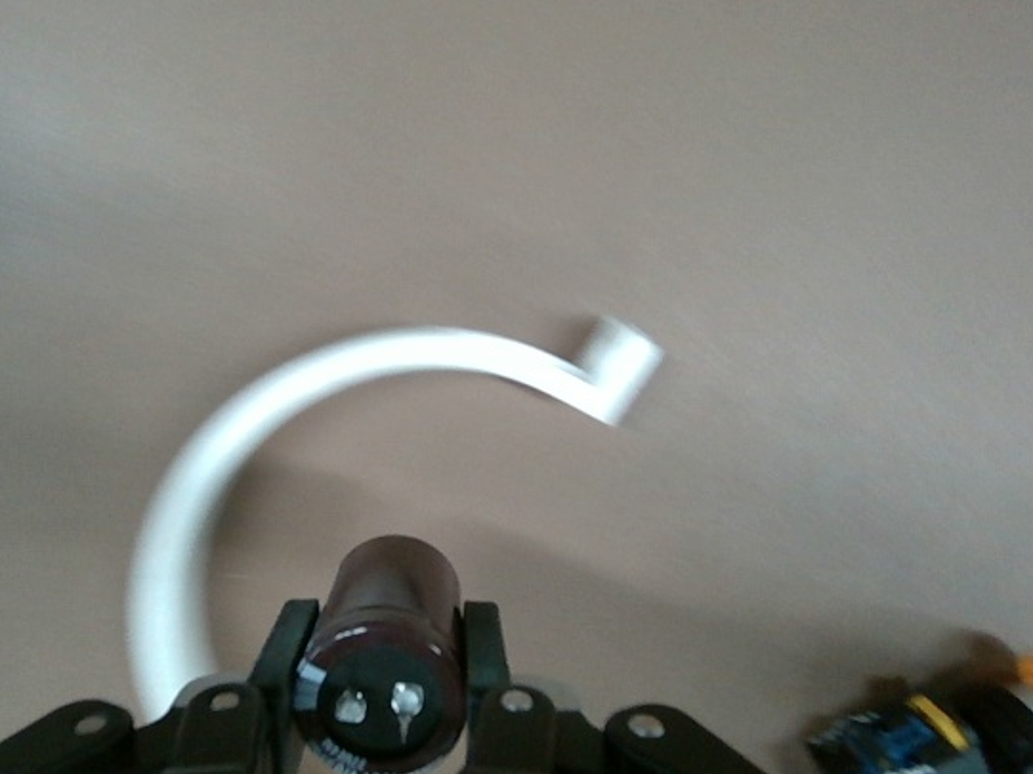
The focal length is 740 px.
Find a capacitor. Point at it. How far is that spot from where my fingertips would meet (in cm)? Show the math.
Where the fingertips would meet: at (389, 672), depth ≈ 16.4 cm
Capacitor: at (384, 662), depth ≈ 12.6 cm
Ahead = object depth - fingertip depth = 12.6 - 16.4 = -3.8 cm
Right of the fingertips ≈ 0.2 cm
Down from the fingertips ≈ -1.6 cm
Distance = √(ahead² + right² + down²) = √((-3.8)² + 0.2² + (-1.6)²) = 4.1 cm
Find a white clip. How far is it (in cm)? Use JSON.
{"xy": [189, 480], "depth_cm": 20.3}
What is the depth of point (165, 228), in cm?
21.1
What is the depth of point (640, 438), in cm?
22.3
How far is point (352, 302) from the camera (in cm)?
21.5
